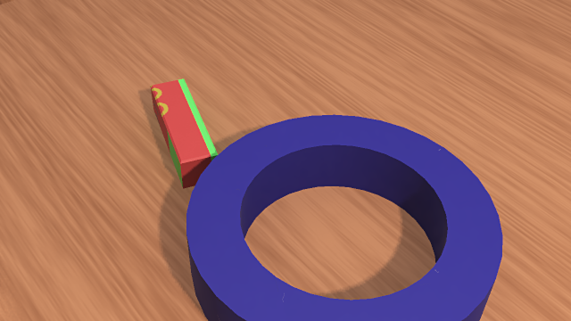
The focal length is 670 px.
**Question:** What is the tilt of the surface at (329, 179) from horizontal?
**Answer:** 90 deg.

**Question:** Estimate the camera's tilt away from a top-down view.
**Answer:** 47 deg.

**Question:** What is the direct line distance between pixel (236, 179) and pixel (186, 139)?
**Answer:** 4.0 centimetres.

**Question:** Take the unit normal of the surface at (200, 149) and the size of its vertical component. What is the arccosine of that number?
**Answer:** 0 deg.

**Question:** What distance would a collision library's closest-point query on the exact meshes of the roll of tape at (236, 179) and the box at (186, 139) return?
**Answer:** 0.6 centimetres.

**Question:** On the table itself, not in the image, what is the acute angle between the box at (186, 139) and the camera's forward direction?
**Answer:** 22 deg.

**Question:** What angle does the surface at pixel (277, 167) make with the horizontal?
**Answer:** 90 deg.

